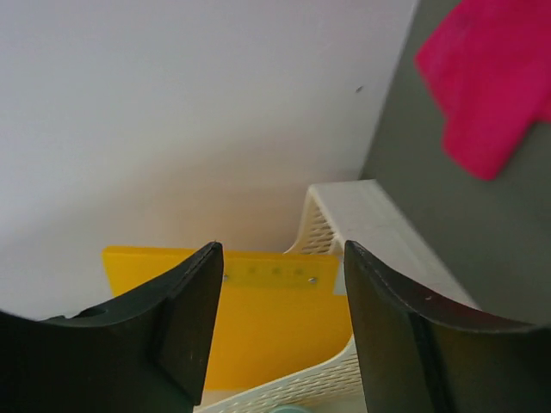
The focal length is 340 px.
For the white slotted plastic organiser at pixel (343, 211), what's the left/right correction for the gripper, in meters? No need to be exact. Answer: The left/right displacement of the white slotted plastic organiser at pixel (343, 211) relative to the tool tip is 0.07 m right.
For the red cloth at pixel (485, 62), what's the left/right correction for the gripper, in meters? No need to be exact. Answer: The left/right displacement of the red cloth at pixel (485, 62) relative to the tool tip is 0.14 m right.
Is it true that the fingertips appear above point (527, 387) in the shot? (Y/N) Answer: Y.
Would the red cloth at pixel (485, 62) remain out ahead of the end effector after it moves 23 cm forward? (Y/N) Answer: N
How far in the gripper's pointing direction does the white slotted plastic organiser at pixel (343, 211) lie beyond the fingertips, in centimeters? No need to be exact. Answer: The along-axis distance from the fingertips to the white slotted plastic organiser at pixel (343, 211) works out to 15 cm.
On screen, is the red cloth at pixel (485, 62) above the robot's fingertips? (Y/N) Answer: Y.
